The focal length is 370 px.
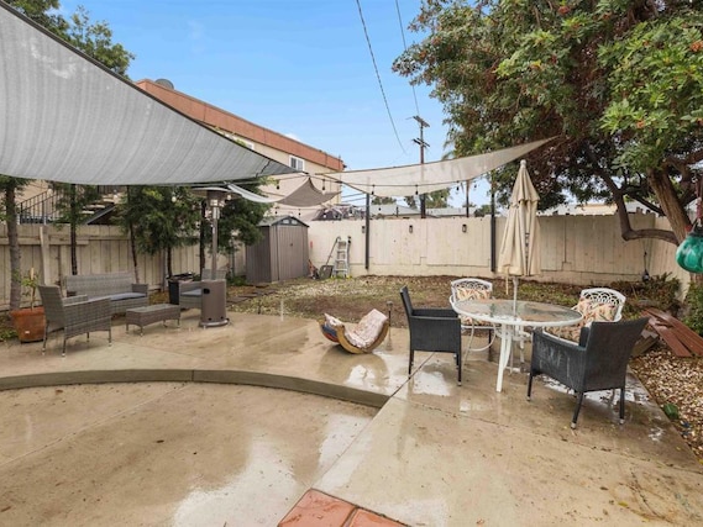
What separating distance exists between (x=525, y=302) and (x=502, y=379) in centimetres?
114

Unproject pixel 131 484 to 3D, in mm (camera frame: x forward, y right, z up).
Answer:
(2198, -1309, -1316)

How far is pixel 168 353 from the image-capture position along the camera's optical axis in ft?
14.1

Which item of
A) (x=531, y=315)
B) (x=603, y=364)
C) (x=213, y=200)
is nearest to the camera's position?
(x=603, y=364)

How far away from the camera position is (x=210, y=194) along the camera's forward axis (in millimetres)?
5648

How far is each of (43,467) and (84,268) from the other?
599 cm

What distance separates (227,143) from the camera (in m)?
3.59

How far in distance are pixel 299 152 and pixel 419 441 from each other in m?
14.9

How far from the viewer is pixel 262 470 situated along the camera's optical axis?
2310 millimetres

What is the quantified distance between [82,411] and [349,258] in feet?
29.5

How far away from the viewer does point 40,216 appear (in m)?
8.75

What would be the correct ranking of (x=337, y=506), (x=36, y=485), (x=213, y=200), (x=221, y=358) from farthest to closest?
(x=213, y=200)
(x=221, y=358)
(x=36, y=485)
(x=337, y=506)

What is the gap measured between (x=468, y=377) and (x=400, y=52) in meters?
5.23

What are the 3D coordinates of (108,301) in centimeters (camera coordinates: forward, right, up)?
(459, -303, -48)

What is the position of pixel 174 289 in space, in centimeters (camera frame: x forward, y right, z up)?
(649, -311, -45)

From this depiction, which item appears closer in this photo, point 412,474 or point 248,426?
point 412,474

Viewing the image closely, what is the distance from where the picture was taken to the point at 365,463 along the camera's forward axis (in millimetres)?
2152

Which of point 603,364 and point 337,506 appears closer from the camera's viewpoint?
point 337,506

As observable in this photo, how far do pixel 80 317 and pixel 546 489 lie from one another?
16.2 ft

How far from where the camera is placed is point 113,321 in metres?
5.98

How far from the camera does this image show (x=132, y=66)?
674cm

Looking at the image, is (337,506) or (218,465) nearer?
(337,506)

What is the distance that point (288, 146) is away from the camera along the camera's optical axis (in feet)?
49.5
